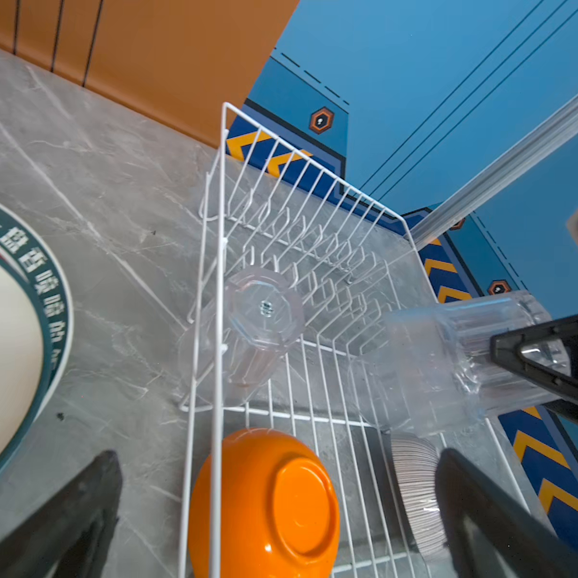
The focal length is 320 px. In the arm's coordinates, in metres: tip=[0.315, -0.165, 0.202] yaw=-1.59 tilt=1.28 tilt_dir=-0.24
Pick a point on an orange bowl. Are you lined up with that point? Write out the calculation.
Orange bowl: at (269, 505)
Spot straight below the gripper: (101, 543)
Offset right in the image: about 0.074 m
Offset up in the image: about 0.015 m
Image right, in the arm's axes = (cos(yaw), sin(yaw)) = (cos(-1.59), sin(-1.59)) = (-0.019, -1.000)
Image up, in the arm's axes = (-sin(yaw), cos(yaw)) = (1.000, -0.019)
Move = offset right * image right + offset up * image up = 0.074 * (-0.019, -1.000) + 0.015 * (1.000, -0.019) = (0.014, -0.074) m
Target = tip + move = (0.315, -0.165) + (0.014, -0.074) = (0.329, -0.239) m
Length of the move = sqrt(0.014^2 + (-0.074)^2) = 0.075 m
Lined up (within 0.02 m)? 0.075 >= 0.02, so no
